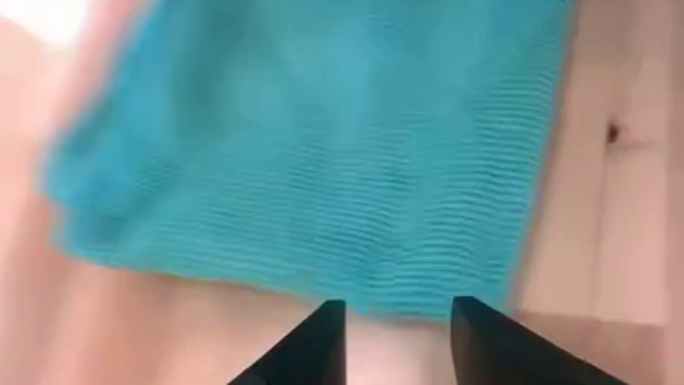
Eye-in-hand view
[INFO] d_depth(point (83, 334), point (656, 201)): 43 millimeters
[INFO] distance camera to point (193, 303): 166 millimeters
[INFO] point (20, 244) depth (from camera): 200 millimeters
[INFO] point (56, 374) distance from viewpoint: 173 millimeters
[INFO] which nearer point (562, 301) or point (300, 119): Point (562, 301)
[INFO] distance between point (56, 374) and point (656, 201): 188 millimeters
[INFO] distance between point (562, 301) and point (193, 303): 108 millimeters
